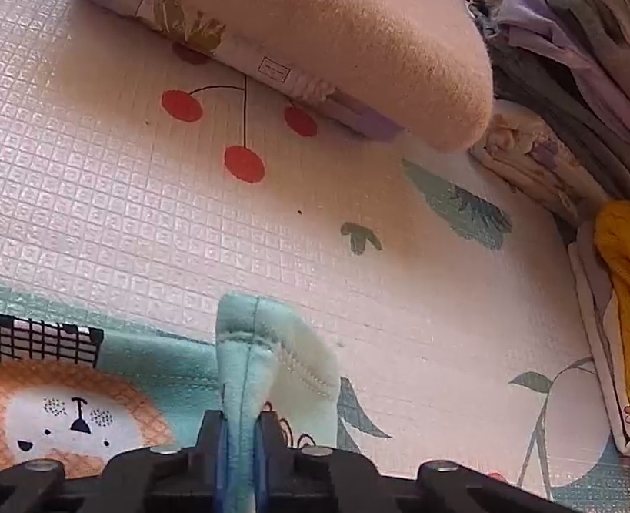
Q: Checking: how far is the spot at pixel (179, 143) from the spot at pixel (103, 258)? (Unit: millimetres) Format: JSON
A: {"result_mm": 83}
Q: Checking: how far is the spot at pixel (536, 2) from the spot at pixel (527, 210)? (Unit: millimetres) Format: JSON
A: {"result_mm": 171}
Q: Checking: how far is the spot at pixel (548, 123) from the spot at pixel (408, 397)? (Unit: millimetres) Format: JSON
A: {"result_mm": 286}
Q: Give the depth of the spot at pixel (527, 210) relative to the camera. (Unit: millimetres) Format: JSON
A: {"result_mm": 456}
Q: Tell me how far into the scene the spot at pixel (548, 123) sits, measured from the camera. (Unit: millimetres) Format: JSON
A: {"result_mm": 435}
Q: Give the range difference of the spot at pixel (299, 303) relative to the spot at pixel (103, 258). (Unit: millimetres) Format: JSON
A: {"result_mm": 45}
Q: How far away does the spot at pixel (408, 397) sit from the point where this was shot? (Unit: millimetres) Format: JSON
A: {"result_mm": 263}
